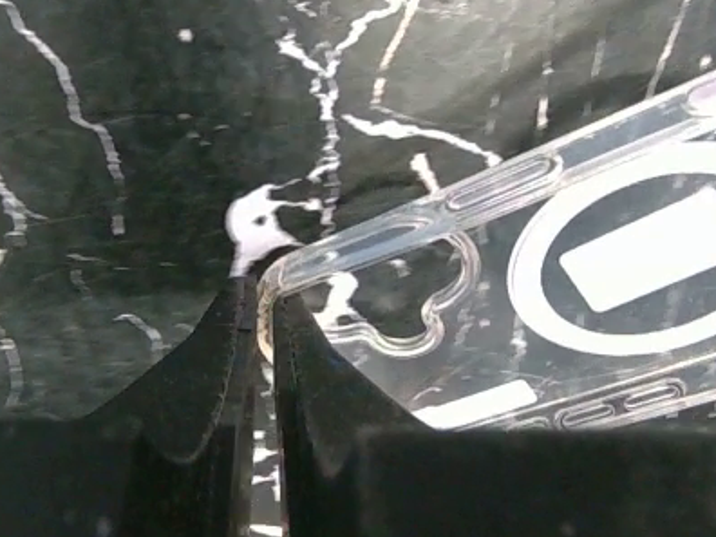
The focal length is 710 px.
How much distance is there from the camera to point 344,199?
14.4cm

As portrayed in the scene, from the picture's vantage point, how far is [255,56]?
12.0 centimetres

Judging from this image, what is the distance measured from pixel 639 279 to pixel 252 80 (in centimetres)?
9.8

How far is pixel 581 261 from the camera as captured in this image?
0.16 metres

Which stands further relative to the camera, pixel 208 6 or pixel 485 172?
pixel 485 172

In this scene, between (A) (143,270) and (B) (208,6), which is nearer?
(B) (208,6)

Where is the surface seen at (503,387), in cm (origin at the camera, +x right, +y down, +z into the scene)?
(3.6, 2.9, 18.4)

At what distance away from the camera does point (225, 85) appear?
12.3cm

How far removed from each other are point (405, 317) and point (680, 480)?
0.417 ft

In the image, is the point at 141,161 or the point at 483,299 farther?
the point at 483,299

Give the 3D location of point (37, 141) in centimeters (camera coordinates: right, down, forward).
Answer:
(-5.9, -2.3, 12.3)

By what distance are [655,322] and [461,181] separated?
66 mm

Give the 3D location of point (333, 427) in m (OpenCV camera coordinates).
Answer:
(-0.003, 0.017, 0.077)

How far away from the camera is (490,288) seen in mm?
160

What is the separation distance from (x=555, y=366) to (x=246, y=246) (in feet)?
0.28

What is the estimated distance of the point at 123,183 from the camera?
0.434 feet

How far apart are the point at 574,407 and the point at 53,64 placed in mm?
154

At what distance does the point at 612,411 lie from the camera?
20.2 centimetres

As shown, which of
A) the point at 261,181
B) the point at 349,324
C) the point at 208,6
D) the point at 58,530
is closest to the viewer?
the point at 58,530

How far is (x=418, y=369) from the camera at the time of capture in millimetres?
174

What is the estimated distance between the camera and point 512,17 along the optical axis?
124mm

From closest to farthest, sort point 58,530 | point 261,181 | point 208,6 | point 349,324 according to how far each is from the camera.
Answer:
1. point 58,530
2. point 208,6
3. point 261,181
4. point 349,324
